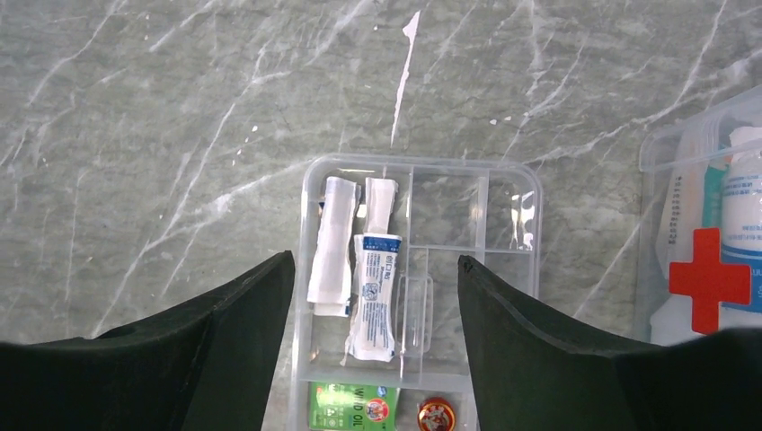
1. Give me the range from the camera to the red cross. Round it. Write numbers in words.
Eight inches
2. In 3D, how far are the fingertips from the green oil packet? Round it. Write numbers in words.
Six inches
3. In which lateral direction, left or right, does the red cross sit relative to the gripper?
Right
